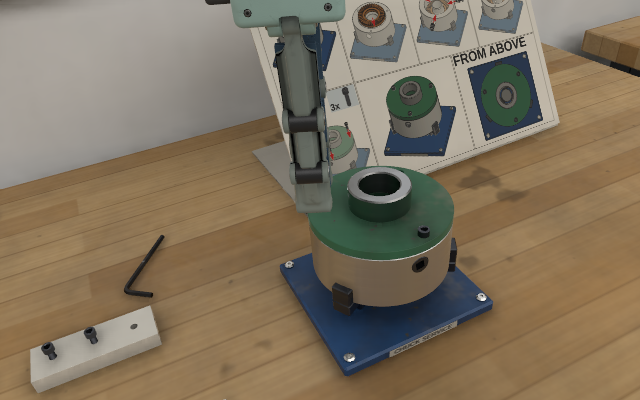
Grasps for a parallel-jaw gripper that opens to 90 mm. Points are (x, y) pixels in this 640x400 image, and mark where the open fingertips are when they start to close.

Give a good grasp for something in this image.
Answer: [[69, 328], [107, 376]]

